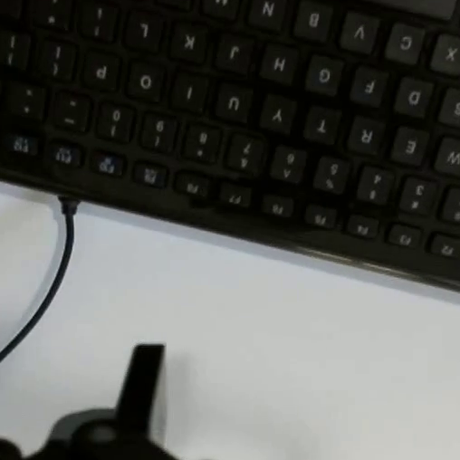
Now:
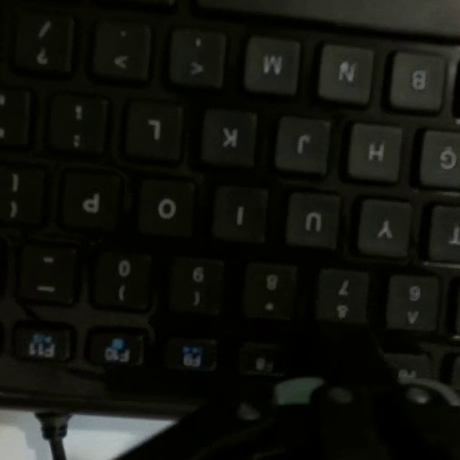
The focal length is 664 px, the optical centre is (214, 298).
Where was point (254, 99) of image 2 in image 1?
[208, 18]
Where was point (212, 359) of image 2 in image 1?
[161, 179]
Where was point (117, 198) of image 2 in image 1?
[117, 71]
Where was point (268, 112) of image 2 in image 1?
[215, 29]
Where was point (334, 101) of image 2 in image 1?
[258, 27]
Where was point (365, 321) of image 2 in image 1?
[257, 171]
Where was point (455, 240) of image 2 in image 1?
[321, 129]
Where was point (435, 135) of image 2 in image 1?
[319, 58]
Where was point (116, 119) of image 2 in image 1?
[122, 20]
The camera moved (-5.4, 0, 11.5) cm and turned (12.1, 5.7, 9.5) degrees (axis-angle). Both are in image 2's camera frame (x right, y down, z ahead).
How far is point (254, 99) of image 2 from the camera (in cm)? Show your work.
Match in image 1: (208, 18)
Lens distortion: small
With the camera's turn undone = (208, 18) rotated by (-12.1, -5.7, -9.5) degrees = (112, 179)
Disparity in x = 112 - 254 = -142 px
Pixels from centre = 112 - 214 = -102 px
Depth = (focal length × move right - pixels from centre × move ahead) / disparity = (664 × (-5.4) - (-102) × 11.5) / (-142) = (-3585.6 - (-1173)) / (-142) = -2412.6 / (-142) = 17.0 cm
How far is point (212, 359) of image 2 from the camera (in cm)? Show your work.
Match in image 1: (161, 179)
Lens distortion: small
With the camera's turn undone = (161, 179) rotated by (-12.1, -5.7, -9.5) degrees = (88, 335)
Disparity in x = 88 - 212 = -124 px
Pixels from centre = 88 - 214 = -126 px
Depth = (focal length × move right - pixels from centre × move ahead) / disparity = (664 × (-5.4) - (-126) × 11.5) / (-124) = (-3585.6 - (-1449)) / (-124) = -2136.6 / (-124) = 17.2 cm
